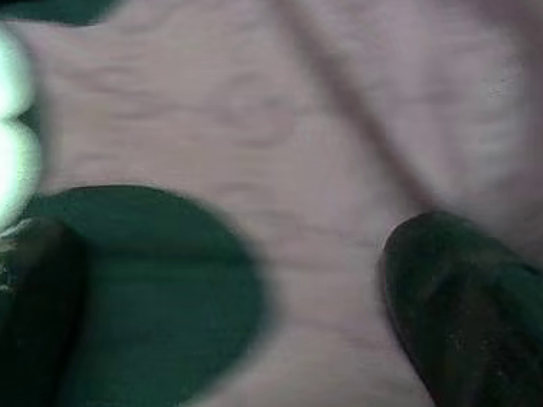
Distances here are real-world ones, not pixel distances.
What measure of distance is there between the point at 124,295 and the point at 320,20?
2.69 inches

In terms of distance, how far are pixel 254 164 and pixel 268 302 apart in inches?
1.15

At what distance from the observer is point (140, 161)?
114 mm

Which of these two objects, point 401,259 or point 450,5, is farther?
point 450,5

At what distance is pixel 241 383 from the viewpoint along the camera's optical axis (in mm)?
92

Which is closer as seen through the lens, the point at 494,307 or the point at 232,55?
the point at 494,307

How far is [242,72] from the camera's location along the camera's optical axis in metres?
0.122

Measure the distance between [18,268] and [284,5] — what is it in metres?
0.082

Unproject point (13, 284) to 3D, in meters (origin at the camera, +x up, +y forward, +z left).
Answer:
(-0.010, 0.068, 0.031)

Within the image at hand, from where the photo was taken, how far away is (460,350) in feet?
0.260

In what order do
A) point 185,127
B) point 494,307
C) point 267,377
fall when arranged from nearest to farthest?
point 494,307 < point 267,377 < point 185,127

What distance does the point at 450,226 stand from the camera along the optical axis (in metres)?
0.090

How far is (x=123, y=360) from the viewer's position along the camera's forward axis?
9.3 centimetres

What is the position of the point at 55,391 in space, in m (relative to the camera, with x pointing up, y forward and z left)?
(-0.029, 0.087, 0.033)

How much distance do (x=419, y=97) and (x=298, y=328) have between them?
4.9 centimetres

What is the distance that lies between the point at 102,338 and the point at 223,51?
0.212ft

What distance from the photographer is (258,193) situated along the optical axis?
4.14 inches

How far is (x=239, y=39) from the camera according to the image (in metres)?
0.125

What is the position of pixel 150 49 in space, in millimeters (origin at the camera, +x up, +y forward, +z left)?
(33, 125, 26)

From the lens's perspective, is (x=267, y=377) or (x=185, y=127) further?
(x=185, y=127)

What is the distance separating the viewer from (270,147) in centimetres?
11.6

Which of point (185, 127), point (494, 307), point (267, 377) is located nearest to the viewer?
point (494, 307)
